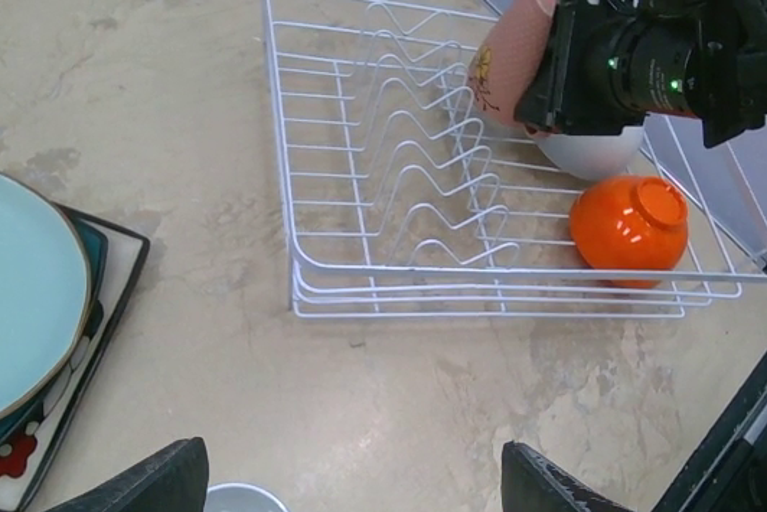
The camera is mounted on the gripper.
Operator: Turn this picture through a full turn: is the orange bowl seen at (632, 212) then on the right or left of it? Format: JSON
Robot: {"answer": "right"}
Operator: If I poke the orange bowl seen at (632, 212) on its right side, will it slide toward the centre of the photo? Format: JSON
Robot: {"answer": "yes"}
